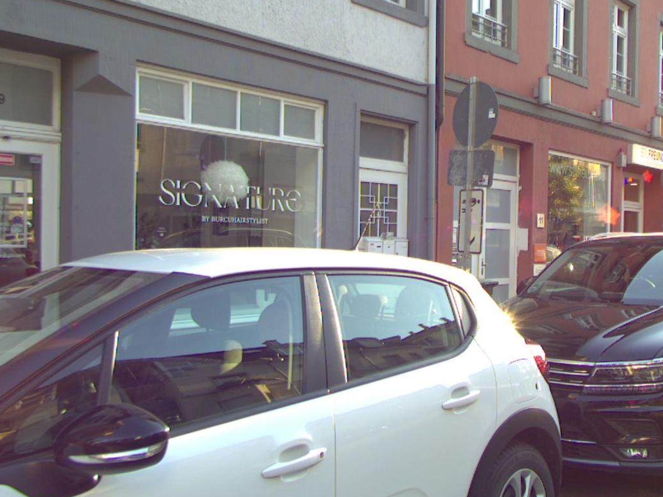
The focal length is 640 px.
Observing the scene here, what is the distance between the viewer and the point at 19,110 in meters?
6.03

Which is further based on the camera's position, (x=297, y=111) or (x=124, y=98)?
(x=297, y=111)

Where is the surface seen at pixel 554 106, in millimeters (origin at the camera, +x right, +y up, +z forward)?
(3880, 2380, 10943)

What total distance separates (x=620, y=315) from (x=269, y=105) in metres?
4.93

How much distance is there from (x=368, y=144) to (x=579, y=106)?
182 inches

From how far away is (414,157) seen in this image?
879 cm

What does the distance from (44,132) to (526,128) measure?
293 inches

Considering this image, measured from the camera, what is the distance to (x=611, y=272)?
20.8 feet

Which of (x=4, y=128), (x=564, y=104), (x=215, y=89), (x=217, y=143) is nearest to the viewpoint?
(x=4, y=128)

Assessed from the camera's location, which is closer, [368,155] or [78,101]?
[78,101]

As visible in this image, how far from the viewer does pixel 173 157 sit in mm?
11520

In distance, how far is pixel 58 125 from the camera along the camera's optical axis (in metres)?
6.24

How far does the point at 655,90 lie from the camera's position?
45.3ft

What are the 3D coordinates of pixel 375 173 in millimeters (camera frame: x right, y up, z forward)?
(597, 971, 8495)

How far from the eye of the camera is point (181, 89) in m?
6.76

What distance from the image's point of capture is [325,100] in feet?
25.5

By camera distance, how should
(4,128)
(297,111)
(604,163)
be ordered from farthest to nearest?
(604,163) > (297,111) > (4,128)

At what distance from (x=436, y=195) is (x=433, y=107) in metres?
1.19

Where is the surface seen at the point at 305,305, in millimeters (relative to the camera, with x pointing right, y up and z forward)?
(-146, -324, 3754)

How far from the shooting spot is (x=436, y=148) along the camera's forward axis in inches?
349

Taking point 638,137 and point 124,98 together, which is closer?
point 124,98

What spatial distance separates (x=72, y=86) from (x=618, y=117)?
34.7ft

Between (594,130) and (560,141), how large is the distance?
4.21 feet
